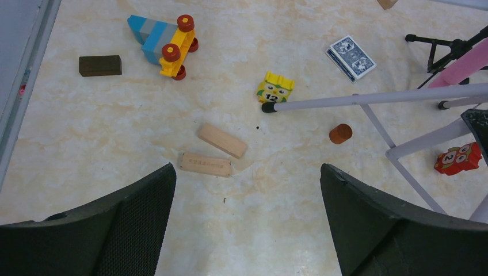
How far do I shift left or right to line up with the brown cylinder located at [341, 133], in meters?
0.160 m right

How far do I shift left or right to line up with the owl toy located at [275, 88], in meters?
0.043 m right

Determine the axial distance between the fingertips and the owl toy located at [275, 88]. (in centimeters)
23.7 cm

